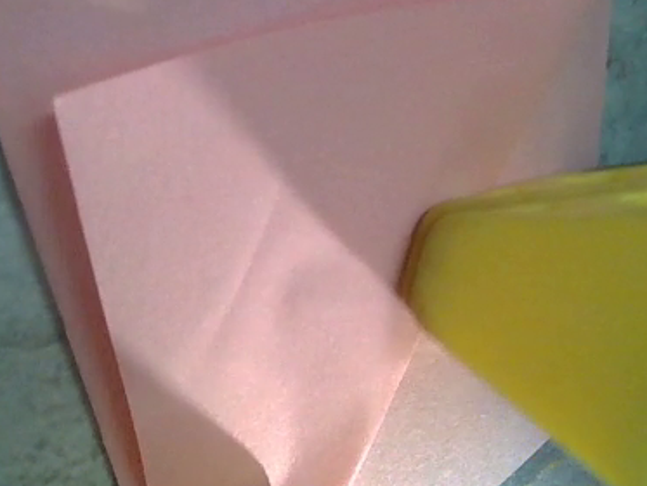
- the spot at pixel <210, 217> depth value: 7.0 centimetres
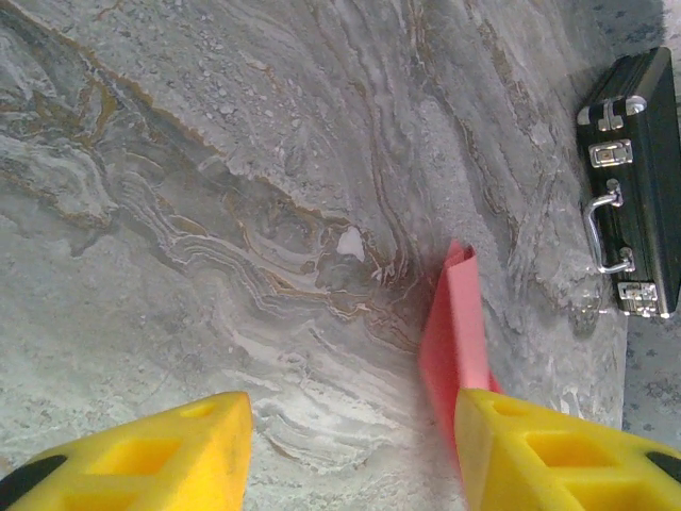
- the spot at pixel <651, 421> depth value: 65.2 centimetres
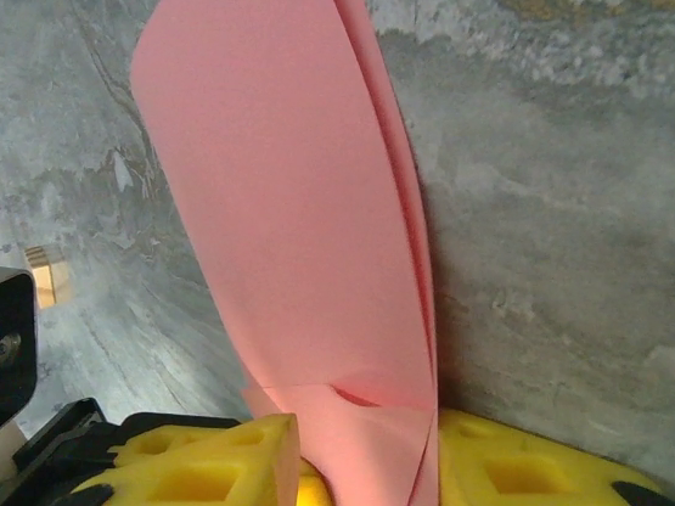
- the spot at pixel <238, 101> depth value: 11.9 centimetres
